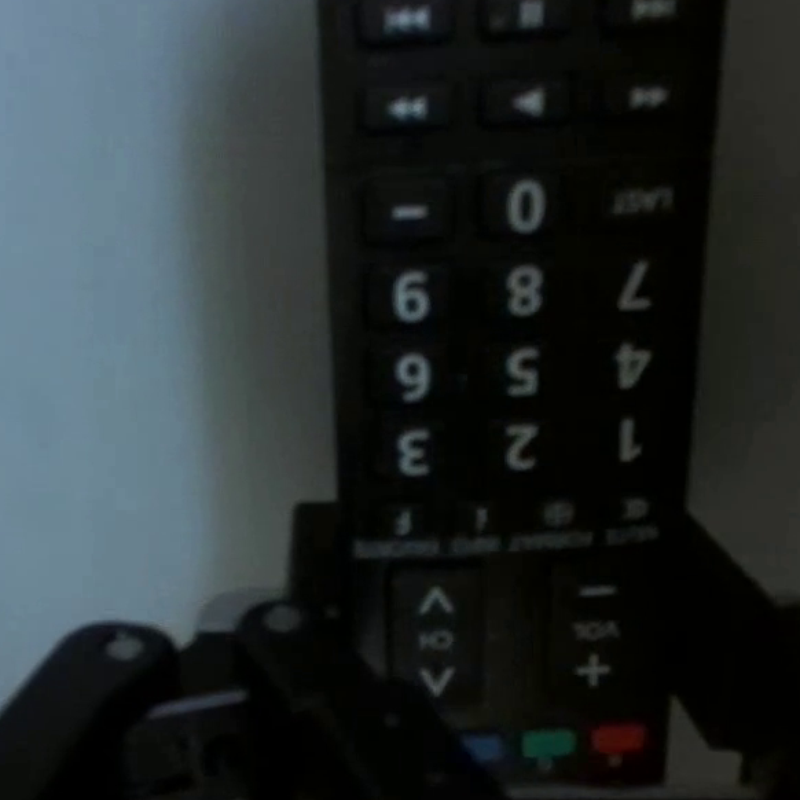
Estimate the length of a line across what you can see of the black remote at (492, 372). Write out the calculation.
True size ~ 4.4 cm
Opposite edges: (334, 372), (694, 372)
Size in the image = 694 - 334 = 360 px
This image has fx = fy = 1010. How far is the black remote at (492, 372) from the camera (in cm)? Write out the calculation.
Distance from the camera = focal length * true size / size in the image = 1010 * 4.4 / 360 = 12.3 cm
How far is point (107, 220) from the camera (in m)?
0.173
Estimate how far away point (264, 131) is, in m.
0.167
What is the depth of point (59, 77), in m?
0.166
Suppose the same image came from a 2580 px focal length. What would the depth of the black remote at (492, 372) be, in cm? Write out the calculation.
Distance from the camera = focal length * true size / size in the image = 2580 * 4.4 / 360 = 31.5 cm
